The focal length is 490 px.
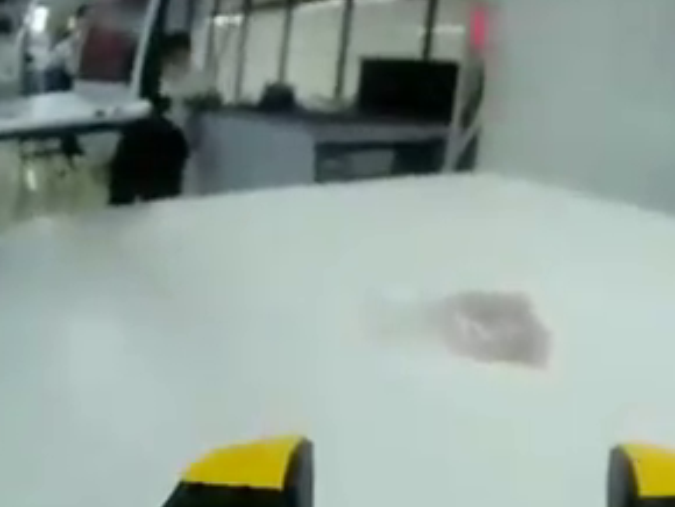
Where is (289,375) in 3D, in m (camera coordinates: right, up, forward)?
(-0.031, -0.076, 0.301)

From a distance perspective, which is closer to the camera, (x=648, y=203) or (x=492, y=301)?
(x=492, y=301)

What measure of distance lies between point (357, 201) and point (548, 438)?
572 mm

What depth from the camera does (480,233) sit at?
63.9 cm

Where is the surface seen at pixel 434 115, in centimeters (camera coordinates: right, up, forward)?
(56.5, 83.1, 283.2)

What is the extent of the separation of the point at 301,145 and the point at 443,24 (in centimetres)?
202.6

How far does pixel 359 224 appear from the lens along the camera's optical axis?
63.7 cm

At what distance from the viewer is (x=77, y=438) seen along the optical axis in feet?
0.721

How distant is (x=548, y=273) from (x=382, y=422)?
0.326 meters

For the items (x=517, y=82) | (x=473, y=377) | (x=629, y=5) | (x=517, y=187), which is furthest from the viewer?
(x=517, y=82)

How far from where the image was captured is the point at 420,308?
40.5cm

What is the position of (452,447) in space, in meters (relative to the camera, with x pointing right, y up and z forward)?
(0.056, -0.102, 0.238)

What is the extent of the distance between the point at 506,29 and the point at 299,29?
2.608 metres

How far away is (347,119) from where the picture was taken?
248.1cm

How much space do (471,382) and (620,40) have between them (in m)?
2.641

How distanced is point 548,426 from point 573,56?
2.691 metres

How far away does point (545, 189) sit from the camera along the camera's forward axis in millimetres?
1030

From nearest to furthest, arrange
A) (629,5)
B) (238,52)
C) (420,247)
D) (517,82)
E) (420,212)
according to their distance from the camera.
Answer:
1. (420,247)
2. (420,212)
3. (629,5)
4. (517,82)
5. (238,52)

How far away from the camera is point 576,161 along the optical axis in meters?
2.499

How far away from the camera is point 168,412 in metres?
0.253

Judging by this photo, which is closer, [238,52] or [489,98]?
[489,98]

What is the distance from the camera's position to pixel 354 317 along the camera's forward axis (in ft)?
1.257

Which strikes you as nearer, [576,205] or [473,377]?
[473,377]
